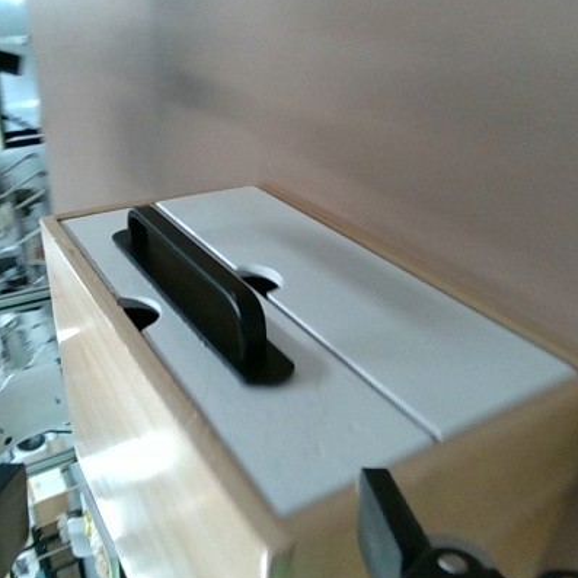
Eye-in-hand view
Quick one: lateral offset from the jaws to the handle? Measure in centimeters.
Left 1.0 cm.
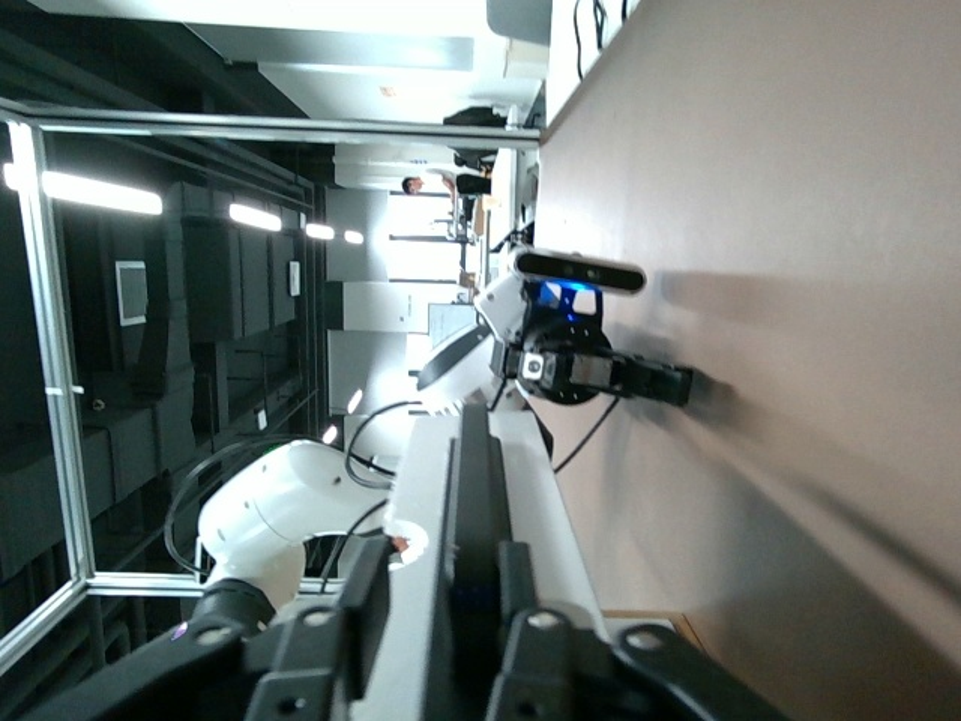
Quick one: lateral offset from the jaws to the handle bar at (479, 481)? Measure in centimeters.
Right 1.0 cm.
